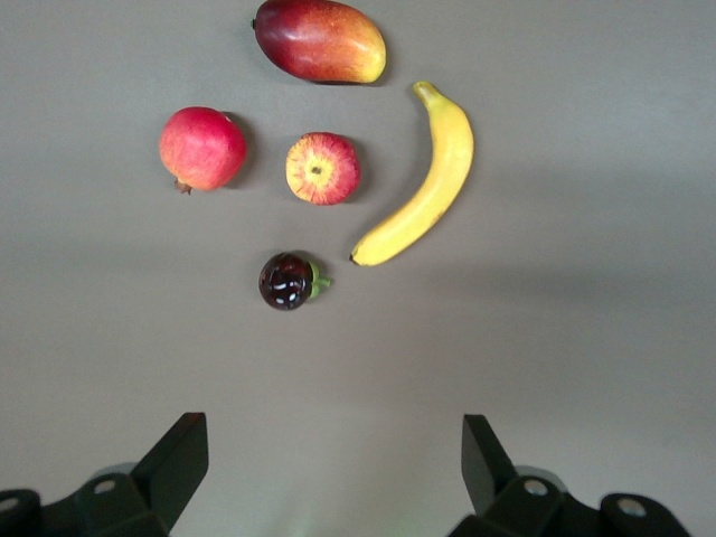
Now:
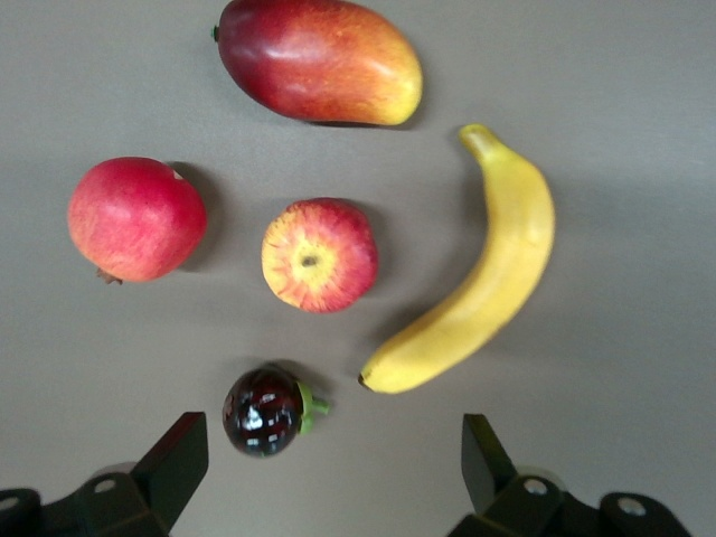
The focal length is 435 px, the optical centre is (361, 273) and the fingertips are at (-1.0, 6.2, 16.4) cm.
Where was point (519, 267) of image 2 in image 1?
[452, 174]
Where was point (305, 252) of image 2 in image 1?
[314, 164]
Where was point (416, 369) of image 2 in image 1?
[387, 247]
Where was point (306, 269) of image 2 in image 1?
[314, 175]
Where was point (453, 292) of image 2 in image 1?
[411, 195]
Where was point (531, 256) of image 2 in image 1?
[459, 166]
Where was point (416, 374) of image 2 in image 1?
[387, 250]
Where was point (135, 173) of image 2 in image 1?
[203, 116]
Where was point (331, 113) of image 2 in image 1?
[328, 75]
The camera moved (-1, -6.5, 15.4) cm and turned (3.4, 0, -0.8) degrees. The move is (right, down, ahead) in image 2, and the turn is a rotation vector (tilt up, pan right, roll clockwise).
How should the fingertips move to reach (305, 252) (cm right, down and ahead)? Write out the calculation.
In image 1: (314, 164)
Lens distortion: small
Without the rotation = (314, 164) rotated by (-3.4, 0, 0.8) degrees = (316, 190)
Disparity in y = 190 - 252 = -62 px
Pixels from centre = 190 - 273 = -83 px
Depth = (focal length * move down - pixels from centre * move ahead) / disparity = (435 * (-6.5) - (-83) * 15.4) / (-62) = (-2827.5 - (-1278.2)) / (-62) = -1549.3 / (-62) = 25.0 cm
Right of the camera = (x - centre x) * depth / focal length = (305 - 361) * 25.0 / 435 = -3.2 cm
Down from the camera = (y - centre y) * depth / focal length = (252 - 273) * 25.0 / 435 = -1.2 cm
From the fingertips = (right, down, depth) - fingertips = (-3.2, -1.2, 25.0) - (-1.0, 6.2, 16.4) = (-2.2, -7.4, 8.6) cm
Between the fingers? no
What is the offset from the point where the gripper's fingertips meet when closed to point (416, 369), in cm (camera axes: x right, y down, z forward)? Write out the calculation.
In image 1: (387, 247)
Lens distortion: small
Without the rotation = (387, 247) rotated by (-3.4, 0, 0.8) degrees = (387, 273)
Disparity in y = 273 - 369 = -96 px
Pixels from centre = 273 - 273 = 0 px
Depth = (focal length * move down - pixels from centre * move ahead) / disparity = (435 * (-6.5) - 0 * 15.4) / (-96) = (-2827.5 - 0) / (-96) = -2827.5 / (-96) = 29.5 cm
Right of the camera = (x - centre x) * depth / focal length = (416 - 361) * 29.5 / 435 = 3.7 cm
Down from the camera = (y - centre y) * depth / focal length = (369 - 273) * 29.5 / 435 = 6.5 cm
From the fingertips = (right, down, depth) - fingertips = (3.7, 6.5, 29.5) - (-1.0, 6.2, 16.4) = (4.7, 0.3, 13.1) cm
Between the fingers? no
